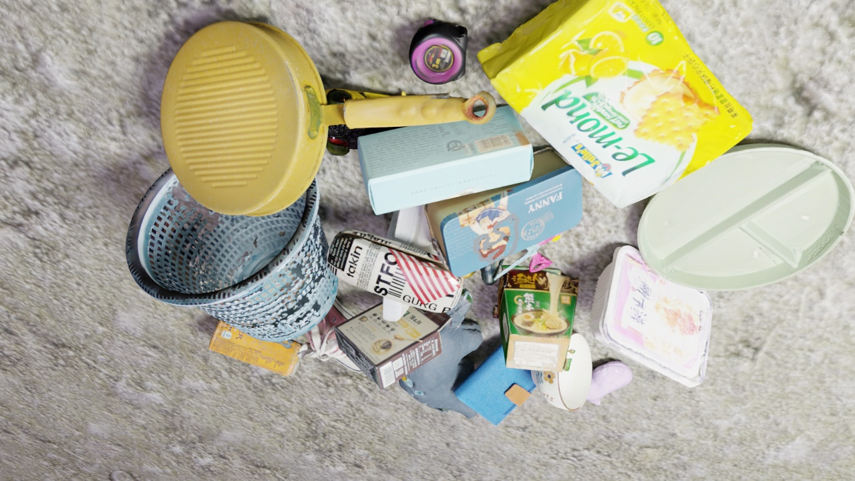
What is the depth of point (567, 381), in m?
0.886
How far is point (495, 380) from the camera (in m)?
0.939
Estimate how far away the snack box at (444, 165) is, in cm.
64.5
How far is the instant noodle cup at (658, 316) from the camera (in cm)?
79.8
